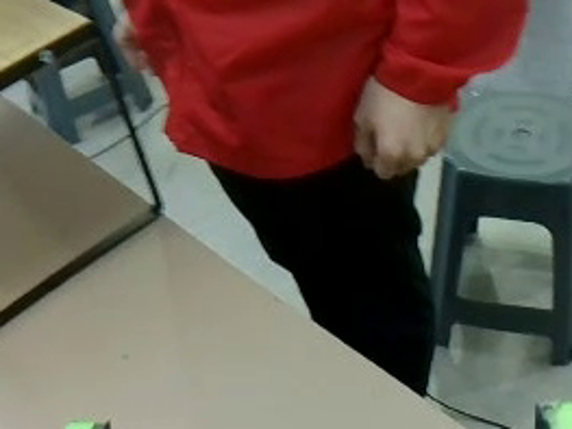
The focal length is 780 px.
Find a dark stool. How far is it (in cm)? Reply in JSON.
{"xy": [520, 155], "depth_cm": 127.4}
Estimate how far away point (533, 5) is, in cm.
250.8
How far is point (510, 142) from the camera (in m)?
1.304
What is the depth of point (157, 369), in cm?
46.5
